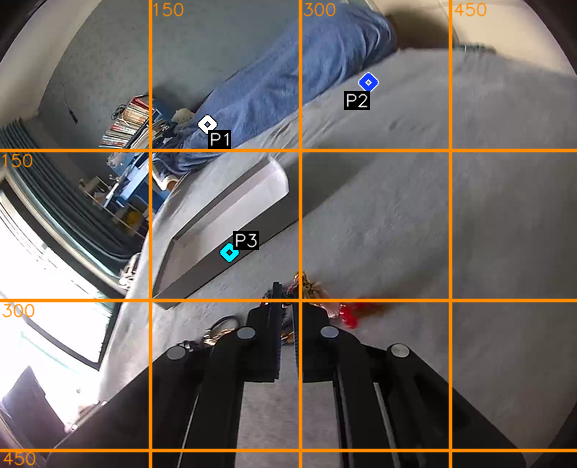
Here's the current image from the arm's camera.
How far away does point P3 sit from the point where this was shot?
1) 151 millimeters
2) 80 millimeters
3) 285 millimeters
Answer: 3
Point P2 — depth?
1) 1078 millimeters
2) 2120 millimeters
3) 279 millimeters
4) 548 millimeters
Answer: 4
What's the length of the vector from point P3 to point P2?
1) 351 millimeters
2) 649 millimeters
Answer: 2
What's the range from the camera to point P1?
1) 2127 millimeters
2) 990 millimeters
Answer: 2
